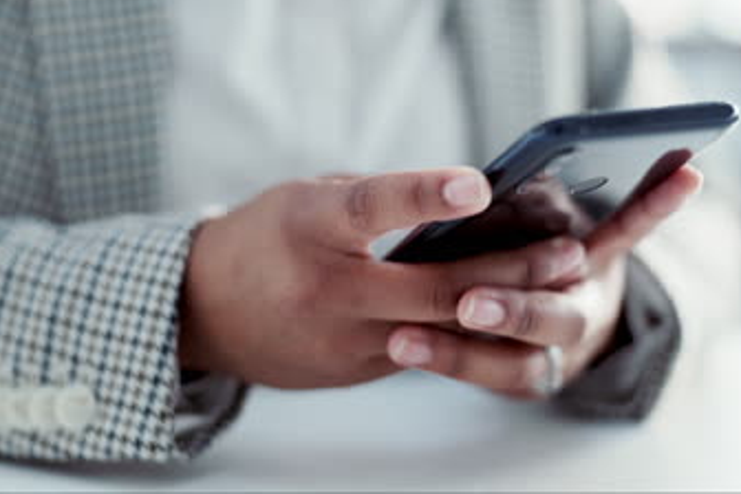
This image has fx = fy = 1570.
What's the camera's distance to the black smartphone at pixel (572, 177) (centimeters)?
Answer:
56.7 centimeters
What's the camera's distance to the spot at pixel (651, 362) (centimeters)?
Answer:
72.0 centimeters
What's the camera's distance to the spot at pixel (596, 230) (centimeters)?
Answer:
68.0 centimeters
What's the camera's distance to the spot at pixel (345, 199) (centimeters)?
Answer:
56.7 centimeters
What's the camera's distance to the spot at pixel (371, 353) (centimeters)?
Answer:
63.3 centimeters
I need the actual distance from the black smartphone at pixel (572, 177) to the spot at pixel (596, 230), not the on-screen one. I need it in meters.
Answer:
0.116 meters
